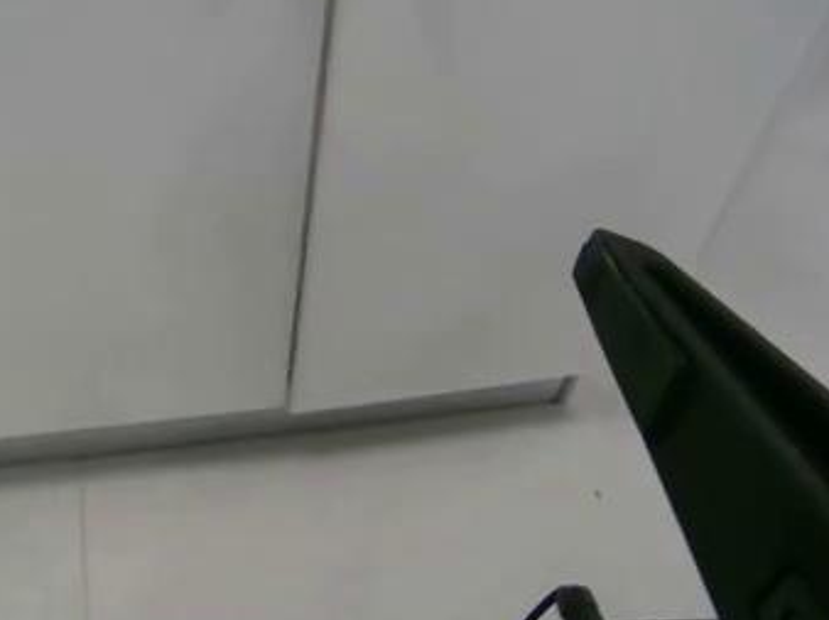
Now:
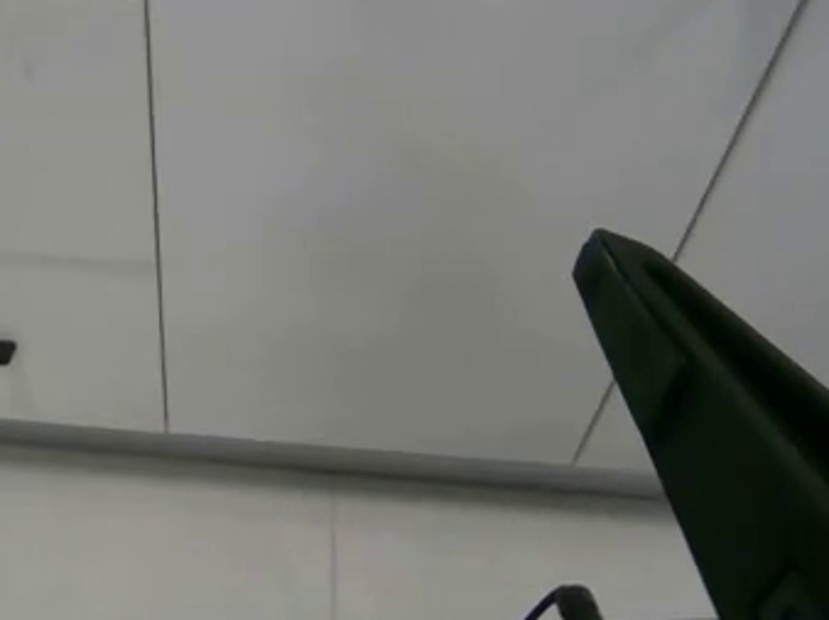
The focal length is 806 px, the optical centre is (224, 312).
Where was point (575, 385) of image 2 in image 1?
[263, 335]
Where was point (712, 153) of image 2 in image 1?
[309, 99]
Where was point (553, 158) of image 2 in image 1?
[167, 122]
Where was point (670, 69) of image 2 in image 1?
[245, 26]
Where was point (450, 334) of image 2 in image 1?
[129, 305]
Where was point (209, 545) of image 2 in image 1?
out of view
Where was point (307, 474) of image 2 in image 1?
[52, 467]
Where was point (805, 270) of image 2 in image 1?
[422, 196]
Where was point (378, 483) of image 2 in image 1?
[123, 463]
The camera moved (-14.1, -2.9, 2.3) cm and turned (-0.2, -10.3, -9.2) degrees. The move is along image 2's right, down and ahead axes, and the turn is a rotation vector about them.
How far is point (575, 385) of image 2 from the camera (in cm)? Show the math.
Match in image 1: (263, 335)
Lens distortion: small
Corrected for the turn = (263, 335) rotated by (0.2, 10.3, 9.2) degrees = (406, 351)
Disparity in x = 406 - 575 = -169 px
Pixels from centre = 406 - 224 = 182 px
Depth = (focal length * move right - pixels from centre * move ahead) / disparity = (806 * (-14.1) - 182 * 2.3) / (-169) = (-11364.6 - 418.6) / (-169) = -11783.2 / (-169) = 69.7 cm
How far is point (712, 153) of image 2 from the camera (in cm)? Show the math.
Match in image 1: (309, 99)
Lens distortion: small
Corrected for the turn = (309, 99) rotated by (0.2, 10.3, 9.2) degrees = (495, 116)
Disparity in x = 495 - 712 = -217 px
Pixels from centre = 495 - 224 = 271 px
Depth = (focal length * move right - pixels from centre * move ahead) / disparity = (806 * (-14.1) - 271 * 2.3) / (-217) = (-11364.6 - 623.3) / (-217) = -11987.9 / (-217) = 55.2 cm
